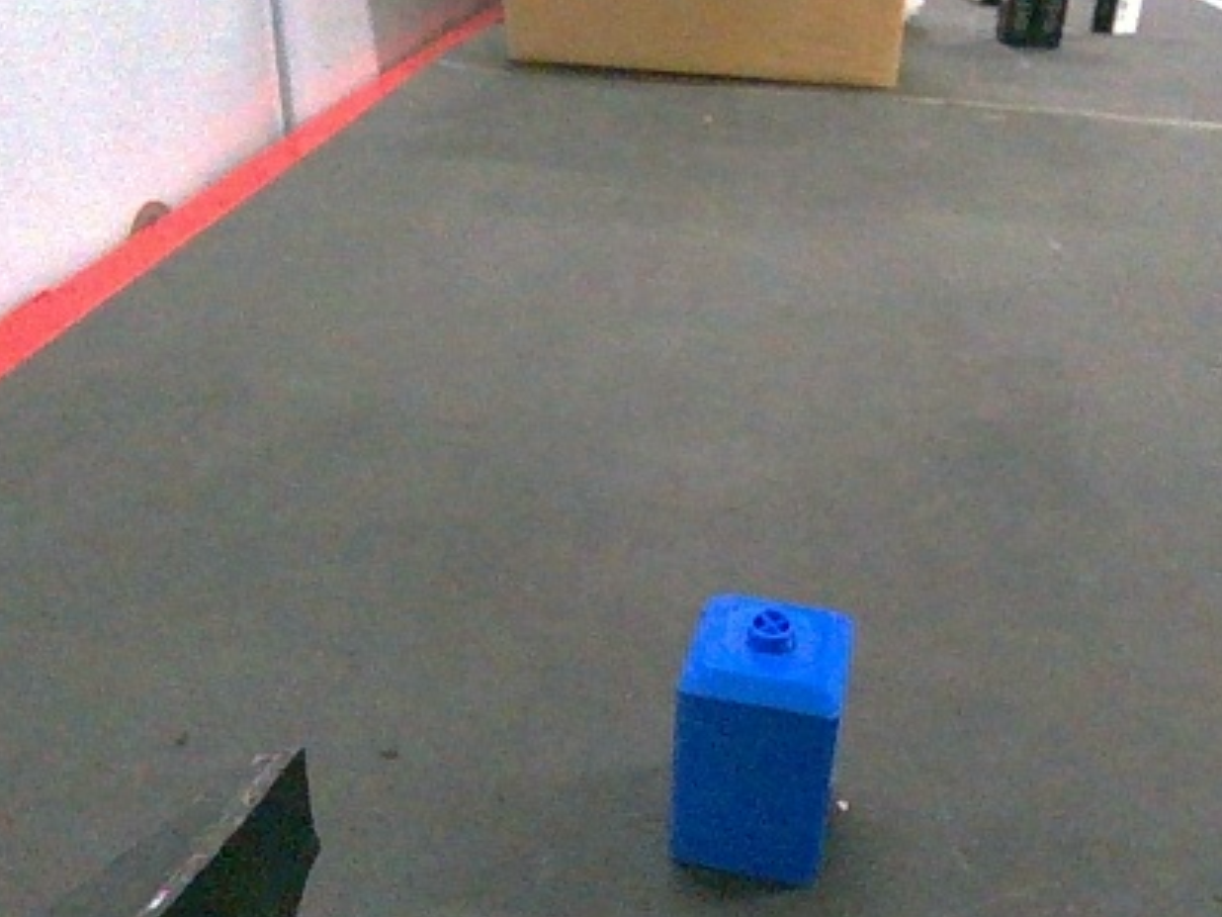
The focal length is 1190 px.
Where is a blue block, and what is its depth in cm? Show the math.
Position in the image: (763, 740)
Edges: (673, 729), (835, 750)
Size in pixels = √((835 - 673)² + (750 - 729)²) = 163 px
True size ≈ 4.6 cm
Depth = focal length × true size / size in pixels = 1190 × 4.6 / 163 = 33.6 cm
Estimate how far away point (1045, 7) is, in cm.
168.7
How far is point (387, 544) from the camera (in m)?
0.510
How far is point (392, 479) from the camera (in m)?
0.558
